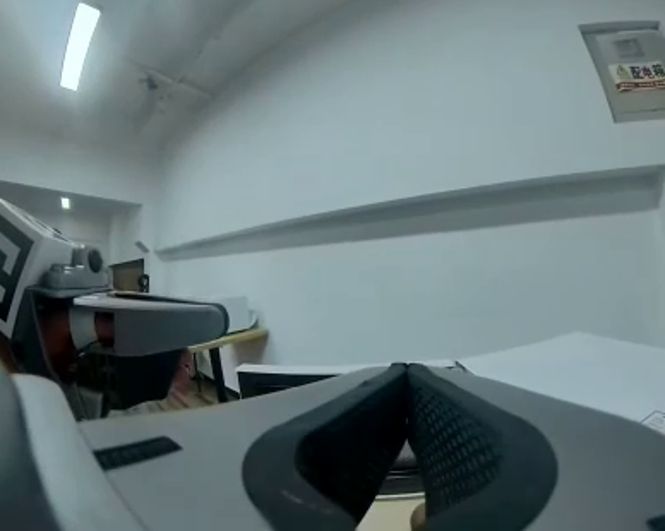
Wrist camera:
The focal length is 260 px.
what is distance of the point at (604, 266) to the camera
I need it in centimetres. 69.5 centimetres
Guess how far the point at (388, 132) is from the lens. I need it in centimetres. 120.2 centimetres
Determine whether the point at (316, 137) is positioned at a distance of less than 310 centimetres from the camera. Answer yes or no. Yes
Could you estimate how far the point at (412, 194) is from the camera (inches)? 44.3 inches
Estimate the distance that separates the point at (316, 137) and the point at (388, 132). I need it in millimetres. 519 millimetres
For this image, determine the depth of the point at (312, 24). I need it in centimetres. 163.8 centimetres
